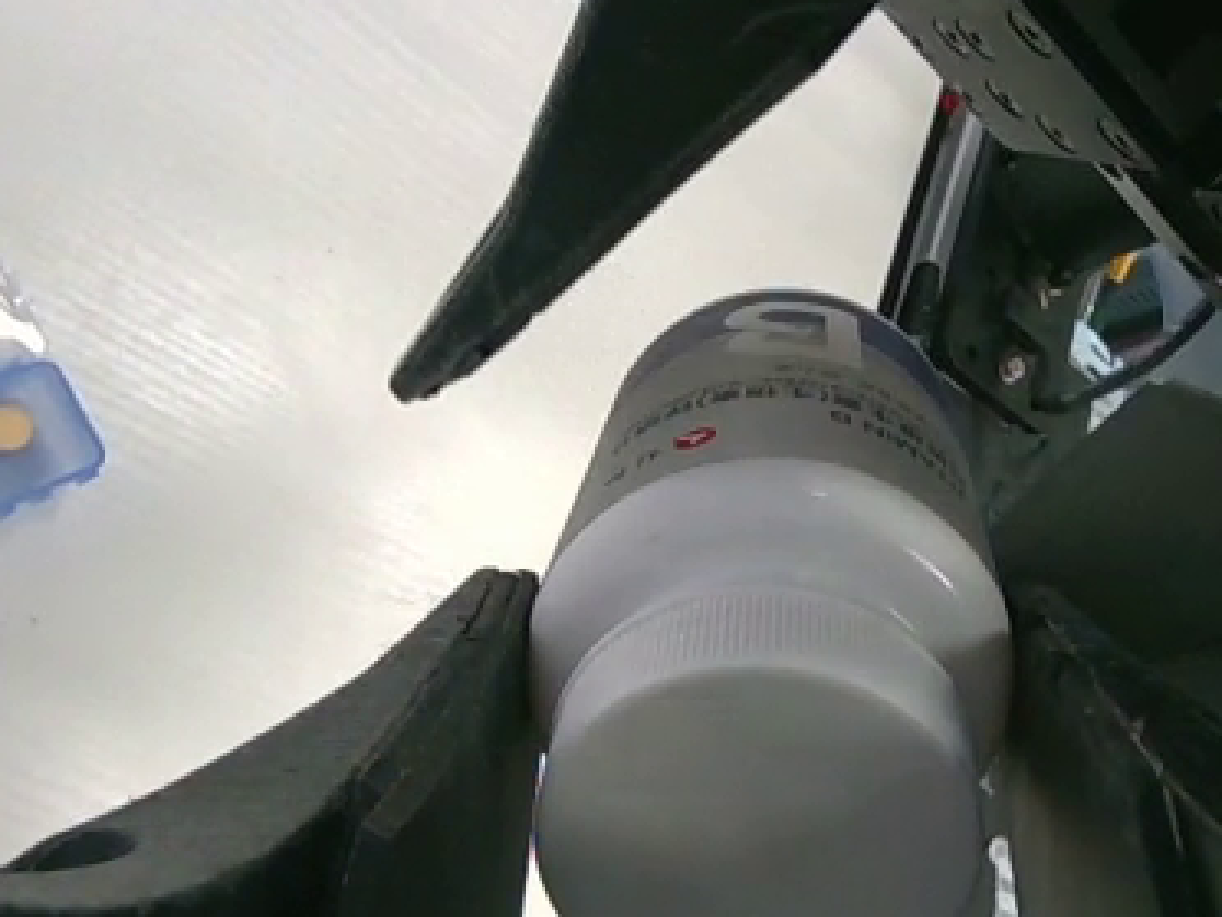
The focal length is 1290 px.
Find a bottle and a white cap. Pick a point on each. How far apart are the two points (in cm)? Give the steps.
Bottle: pixel (770, 616), depth ≈ 10.6 cm
White cap: pixel (763, 846), depth ≈ 10.8 cm
Gap in the image plane ≈ 2.0 cm
Depth gap = 10.8 − 10.6 = 0.2 cm
Distance = √(gap in the image plane² + depth gap²) = √(2.0² + 0.2²) = 2.0 cm
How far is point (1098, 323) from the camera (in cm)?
58.3
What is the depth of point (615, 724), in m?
0.104
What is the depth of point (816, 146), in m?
0.491
